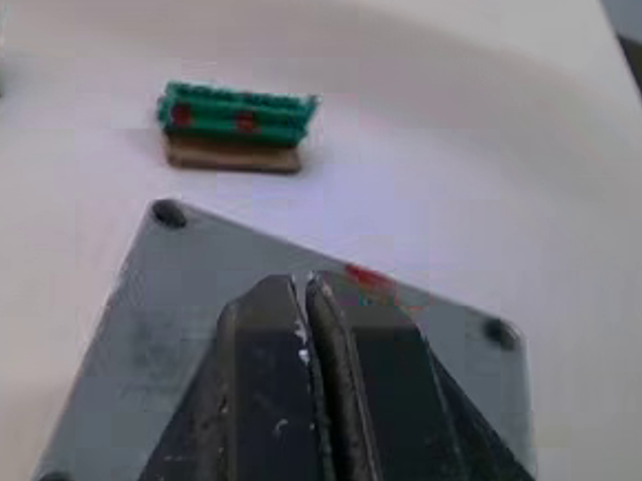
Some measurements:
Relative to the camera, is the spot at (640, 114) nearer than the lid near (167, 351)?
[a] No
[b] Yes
a
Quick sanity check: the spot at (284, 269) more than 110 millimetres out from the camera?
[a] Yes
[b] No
a
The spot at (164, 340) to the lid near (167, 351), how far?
0.2 centimetres
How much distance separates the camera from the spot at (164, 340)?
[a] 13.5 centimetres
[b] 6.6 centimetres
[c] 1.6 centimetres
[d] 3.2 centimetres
a
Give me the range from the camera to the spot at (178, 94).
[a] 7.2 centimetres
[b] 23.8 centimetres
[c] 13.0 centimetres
b
